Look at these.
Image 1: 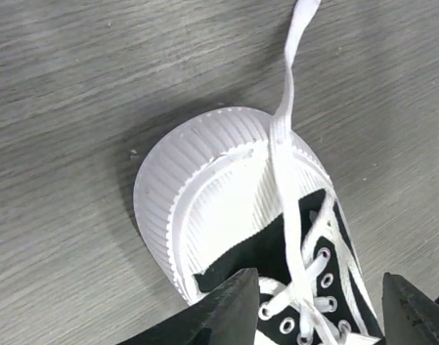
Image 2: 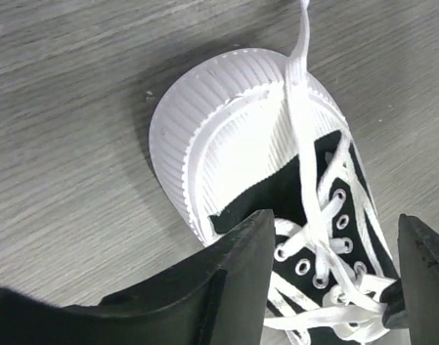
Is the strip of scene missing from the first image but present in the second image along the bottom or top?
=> bottom
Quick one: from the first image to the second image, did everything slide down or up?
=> up
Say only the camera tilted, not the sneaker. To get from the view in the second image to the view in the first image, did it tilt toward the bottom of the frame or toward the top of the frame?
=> toward the top of the frame
